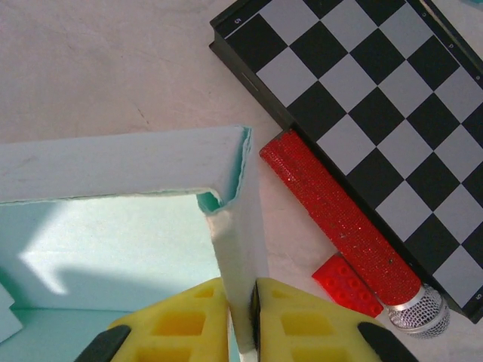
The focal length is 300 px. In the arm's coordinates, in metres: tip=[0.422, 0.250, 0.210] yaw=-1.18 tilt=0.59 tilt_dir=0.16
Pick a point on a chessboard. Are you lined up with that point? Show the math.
Chessboard: at (376, 79)
Going straight down, the gripper lands at: (242, 293)
Offset right in the picture ≈ 0.146 m
Offset up in the picture ≈ 0.145 m
Picture right, in the arm's axes = (cos(yaw), sin(yaw)) = (cos(-1.18), sin(-1.18)) = (0.381, -0.925)
Picture up, in the arm's axes = (-sin(yaw), cos(yaw)) = (0.925, 0.381)
Move = offset right * picture right + offset up * picture up = 0.146 * (0.381, -0.925) + 0.145 * (0.925, 0.381) = (0.190, -0.080) m
Target = tip + move = (0.422, 0.250) + (0.190, -0.080) = (0.612, 0.170) m
Length of the move = sqrt(0.190^2 + (-0.080)^2) = 0.206 m
Lined up (within 0.02 m)? 0.206 >= 0.02, so no
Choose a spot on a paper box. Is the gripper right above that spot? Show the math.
Paper box: at (116, 222)
Going straight down, the gripper lands at: (242, 293)
Offset right in the picture ≈ -0.050 m
Offset up in the picture ≈ 0.021 m
Picture right, in the arm's axes = (cos(yaw), sin(yaw)) = (cos(-1.18), sin(-1.18)) = (0.381, -0.925)
Picture up, in the arm's axes = (-sin(yaw), cos(yaw)) = (0.925, 0.381)
Move = offset right * picture right + offset up * picture up = -0.050 * (0.381, -0.925) + 0.021 * (0.925, 0.381) = (0.000, 0.054) m
Target = tip + move = (0.422, 0.250) + (0.000, 0.054) = (0.422, 0.304) m
Length of the move = sqrt(0.000^2 + 0.054^2) = 0.054 m
Lined up (within 0.02 m)? 0.054 >= 0.02, so no
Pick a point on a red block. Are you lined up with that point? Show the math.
Red block: at (336, 277)
Going straight down, the gripper lands at: (242, 293)
Offset right in the picture ≈ 0.114 m
Offset up in the picture ≈ -0.034 m (as if seen from straight overhead; perspective puts the point's pixel above the landing spot)
Picture right, in the arm's axes = (cos(yaw), sin(yaw)) = (cos(-1.18), sin(-1.18)) = (0.381, -0.925)
Picture up, in the arm's axes = (-sin(yaw), cos(yaw)) = (0.925, 0.381)
Move = offset right * picture right + offset up * picture up = 0.114 * (0.381, -0.925) + (-0.034) * (0.925, 0.381) = (0.012, -0.118) m
Target = tip + move = (0.422, 0.250) + (0.012, -0.118) = (0.434, 0.132) m
Length of the move = sqrt(0.012^2 + (-0.118)^2) = 0.119 m
Lined up (within 0.02 m)? 0.119 >= 0.02, so no
